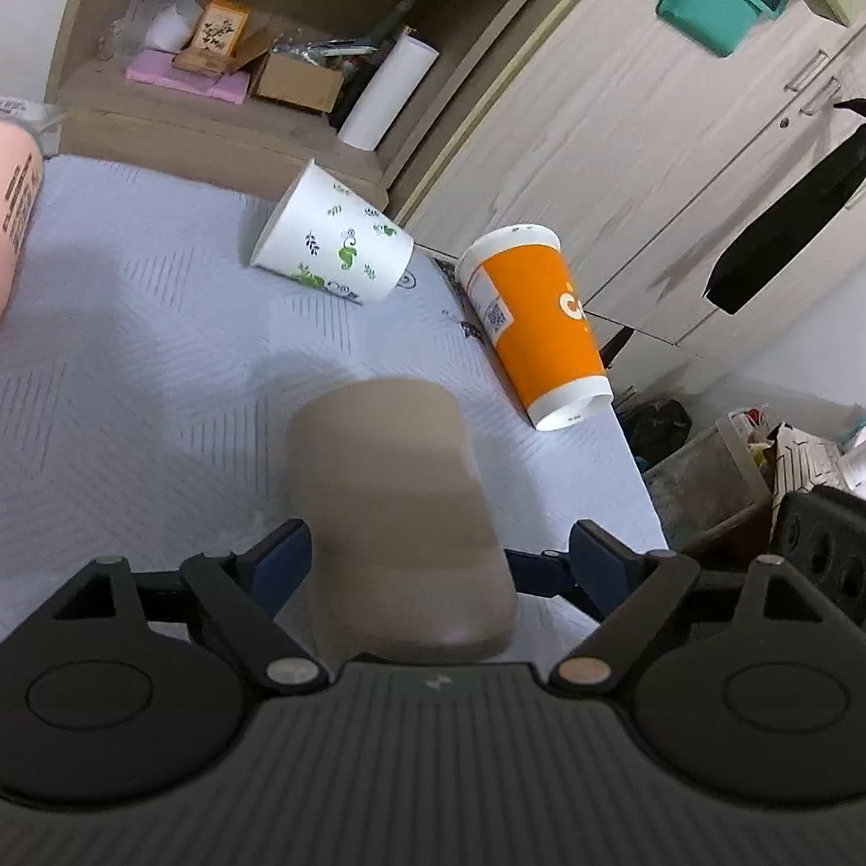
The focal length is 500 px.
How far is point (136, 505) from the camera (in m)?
0.170
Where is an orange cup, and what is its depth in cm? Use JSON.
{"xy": [536, 327], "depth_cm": 32.5}
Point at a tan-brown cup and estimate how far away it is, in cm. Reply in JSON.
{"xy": [393, 513], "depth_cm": 14.3}
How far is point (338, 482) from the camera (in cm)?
15.2
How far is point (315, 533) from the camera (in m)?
0.151
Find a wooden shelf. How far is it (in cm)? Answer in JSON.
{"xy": [218, 120], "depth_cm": 49.9}
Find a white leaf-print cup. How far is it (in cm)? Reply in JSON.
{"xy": [333, 237], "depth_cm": 25.7}
